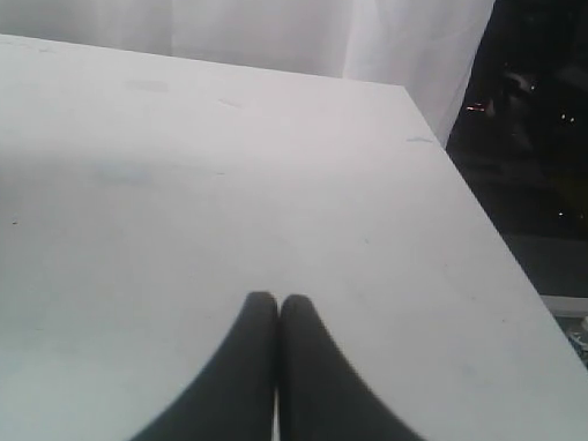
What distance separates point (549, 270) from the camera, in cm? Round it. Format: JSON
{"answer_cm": 163}

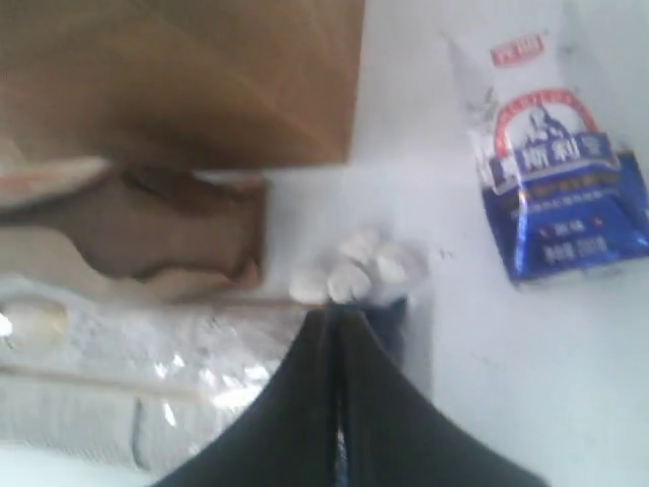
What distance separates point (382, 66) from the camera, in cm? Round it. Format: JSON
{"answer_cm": 26}

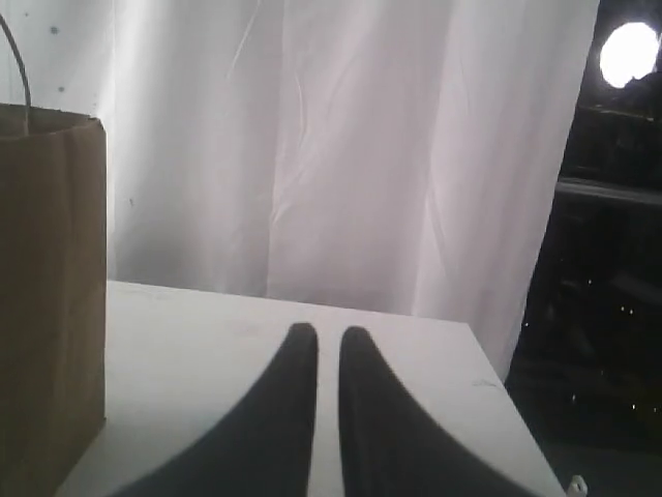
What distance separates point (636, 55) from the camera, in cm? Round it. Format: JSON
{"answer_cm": 86}

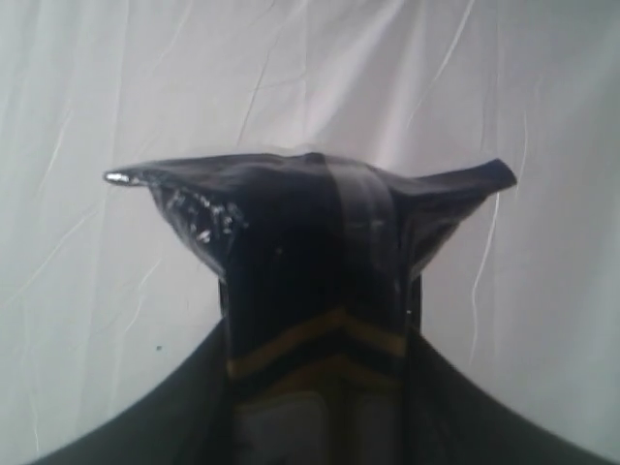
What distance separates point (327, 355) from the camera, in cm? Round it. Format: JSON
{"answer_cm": 9}

